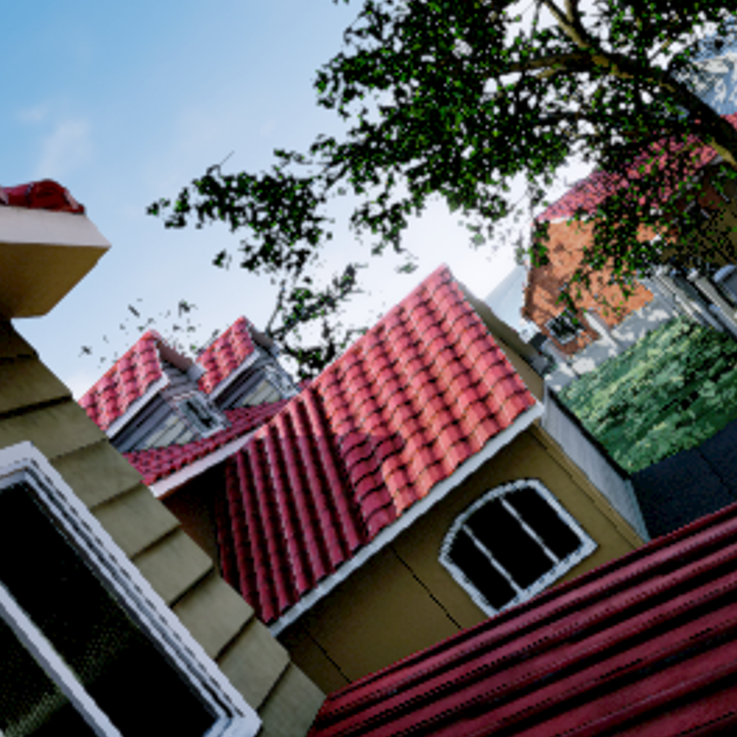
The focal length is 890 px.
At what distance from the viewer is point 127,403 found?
18.8 m

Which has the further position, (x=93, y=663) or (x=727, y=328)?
(x=727, y=328)

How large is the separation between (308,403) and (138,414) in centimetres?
435

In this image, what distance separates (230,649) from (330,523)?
10.9 metres

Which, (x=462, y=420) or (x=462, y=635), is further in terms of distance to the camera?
(x=462, y=420)

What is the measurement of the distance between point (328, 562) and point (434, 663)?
1075 cm

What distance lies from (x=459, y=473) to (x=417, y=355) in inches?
109

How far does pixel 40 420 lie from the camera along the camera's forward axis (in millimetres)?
3628

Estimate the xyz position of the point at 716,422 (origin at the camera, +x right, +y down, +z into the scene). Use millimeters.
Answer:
(7287, 1135, 19140)

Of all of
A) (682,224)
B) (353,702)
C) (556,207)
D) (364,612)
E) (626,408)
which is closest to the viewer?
(353,702)

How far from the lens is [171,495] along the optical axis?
1621cm

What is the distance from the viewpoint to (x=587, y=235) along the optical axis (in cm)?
4070

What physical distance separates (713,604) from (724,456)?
1509 cm

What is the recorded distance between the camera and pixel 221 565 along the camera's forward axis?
1580 centimetres

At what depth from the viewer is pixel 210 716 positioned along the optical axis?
10.7 feet

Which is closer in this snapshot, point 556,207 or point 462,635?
point 462,635

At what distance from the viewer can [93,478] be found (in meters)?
3.63

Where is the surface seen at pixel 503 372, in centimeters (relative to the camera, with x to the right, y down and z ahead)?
(204, 6, 1367)

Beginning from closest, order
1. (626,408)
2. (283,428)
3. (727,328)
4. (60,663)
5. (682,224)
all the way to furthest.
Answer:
(60,663) → (283,428) → (727,328) → (626,408) → (682,224)

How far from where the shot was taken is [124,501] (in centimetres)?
371

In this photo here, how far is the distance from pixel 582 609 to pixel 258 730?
4.19 feet

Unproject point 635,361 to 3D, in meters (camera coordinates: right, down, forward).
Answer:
(9.92, -0.28, 33.82)

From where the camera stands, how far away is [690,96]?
21203 mm
